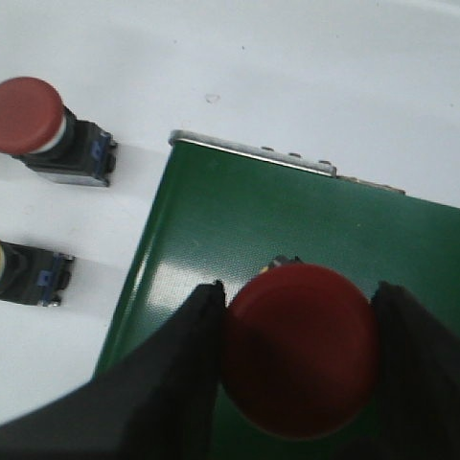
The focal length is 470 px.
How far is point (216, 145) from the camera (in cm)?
22.6
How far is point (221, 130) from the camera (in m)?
0.30
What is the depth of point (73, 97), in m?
0.29
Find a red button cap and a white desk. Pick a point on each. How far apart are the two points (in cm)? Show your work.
Red button cap: pixel (300, 347), depth ≈ 10.8 cm
White desk: pixel (375, 86), depth ≈ 31.9 cm
Offset in the image plane ≈ 12.6 cm
Depth offset = 31.9 - 10.8 = 21.1 cm
Straight-line distance = √(offset in the image plane² + depth offset²) = √(12.6² + 21.1²) = 24.6 cm
